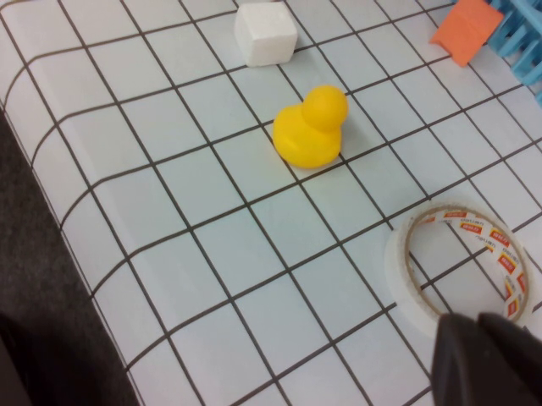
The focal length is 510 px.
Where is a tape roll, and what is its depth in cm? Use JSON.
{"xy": [449, 216], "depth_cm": 33.7}
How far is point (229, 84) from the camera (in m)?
0.361
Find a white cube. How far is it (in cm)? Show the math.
Position in the image: (265, 35)
Endpoints: (235, 37), (296, 28)
Apparent size = √((296 − 235)² + (37 − 28)²) = 62 px
Actual size ≈ 4.5 cm
Depth = focal length × actual size / apparent size = 510 × 4.5 / 62 = 37.0 cm
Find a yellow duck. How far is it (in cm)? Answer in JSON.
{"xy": [312, 130], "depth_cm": 32.6}
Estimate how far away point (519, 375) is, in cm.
8.7
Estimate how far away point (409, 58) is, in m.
0.413
